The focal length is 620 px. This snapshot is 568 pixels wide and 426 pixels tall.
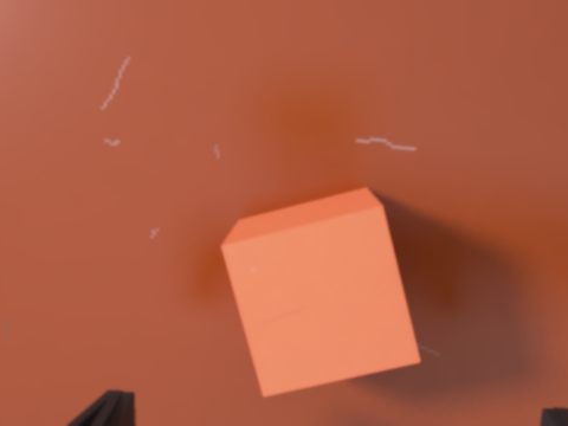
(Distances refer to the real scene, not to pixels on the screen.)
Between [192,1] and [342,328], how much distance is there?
8.6cm

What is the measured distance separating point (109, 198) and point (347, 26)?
0.073 metres

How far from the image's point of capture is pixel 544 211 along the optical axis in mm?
154

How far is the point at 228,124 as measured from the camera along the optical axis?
0.503 feet

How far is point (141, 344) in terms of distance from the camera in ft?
0.534

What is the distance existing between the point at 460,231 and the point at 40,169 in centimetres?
10.8

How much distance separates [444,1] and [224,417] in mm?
119

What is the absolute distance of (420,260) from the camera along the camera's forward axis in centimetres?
15.7

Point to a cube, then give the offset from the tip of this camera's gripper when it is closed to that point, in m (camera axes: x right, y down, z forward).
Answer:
(320,292), offset (-0.003, -0.024, 0.005)

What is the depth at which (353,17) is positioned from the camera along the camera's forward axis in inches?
5.85

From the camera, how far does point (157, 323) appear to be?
162 mm

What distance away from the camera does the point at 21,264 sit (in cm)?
16.1

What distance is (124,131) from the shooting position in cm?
15.5

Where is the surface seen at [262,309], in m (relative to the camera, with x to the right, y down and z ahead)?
(-0.004, 0.020, 0.126)

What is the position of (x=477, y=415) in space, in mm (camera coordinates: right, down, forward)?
(50, 53, 162)
